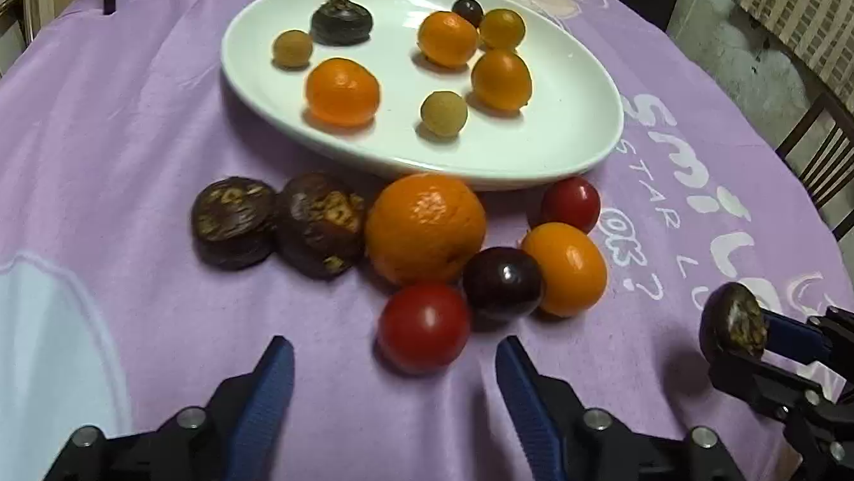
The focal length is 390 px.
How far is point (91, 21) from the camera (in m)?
0.288
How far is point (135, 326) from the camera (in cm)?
12.2
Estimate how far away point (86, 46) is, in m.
0.252
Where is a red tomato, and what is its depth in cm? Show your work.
Pixel: (424, 323)
Endpoints: (377, 339), (469, 316)
Apparent size = √((469 - 377)² + (339 - 316)²) = 95 px
Real size ≈ 3.1 cm
Depth = focal length × real size / apparent size = 390 × 3.1 / 95 = 12.7 cm
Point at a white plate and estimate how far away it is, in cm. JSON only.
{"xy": [573, 119], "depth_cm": 22.8}
